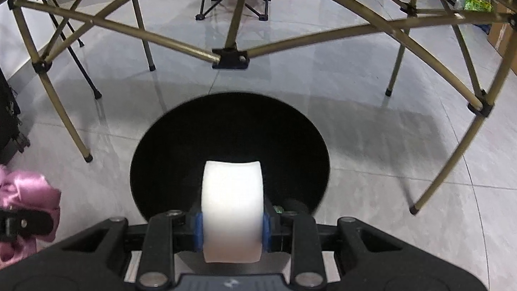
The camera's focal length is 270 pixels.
Measured end to end, the white foam roll is approximately 0.05 m.
The span of the white foam roll from edge to edge is 0.03 m.
